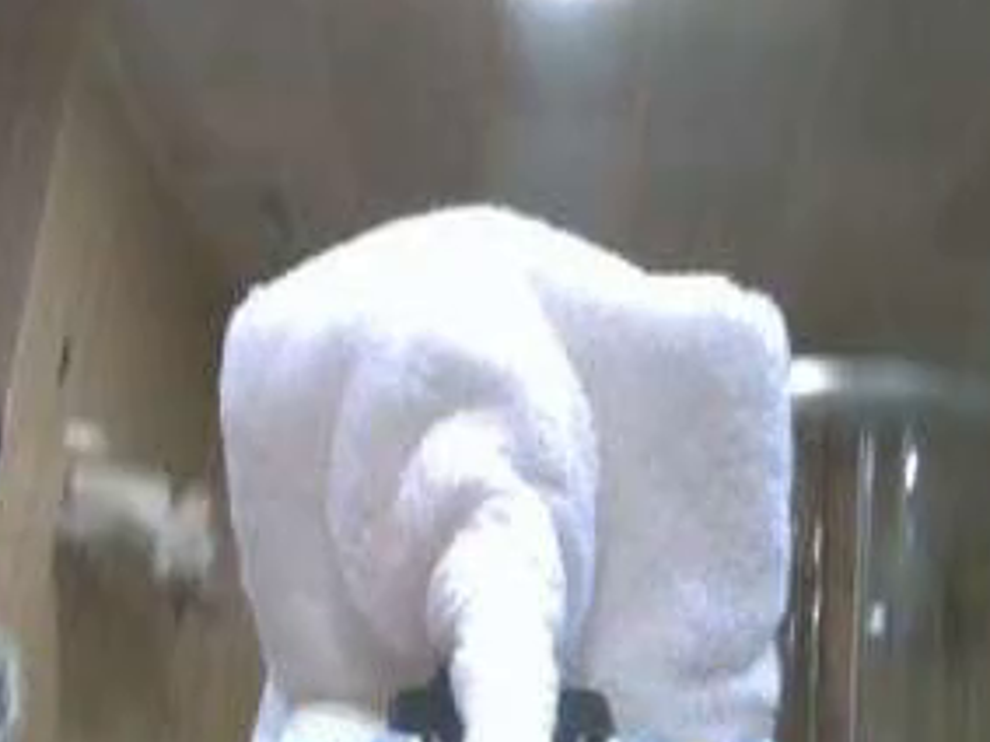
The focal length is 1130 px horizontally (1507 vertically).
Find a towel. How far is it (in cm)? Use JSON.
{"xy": [508, 491], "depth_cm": 18.7}
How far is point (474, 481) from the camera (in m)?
0.187
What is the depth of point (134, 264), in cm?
227.7
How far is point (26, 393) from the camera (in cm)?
190.3
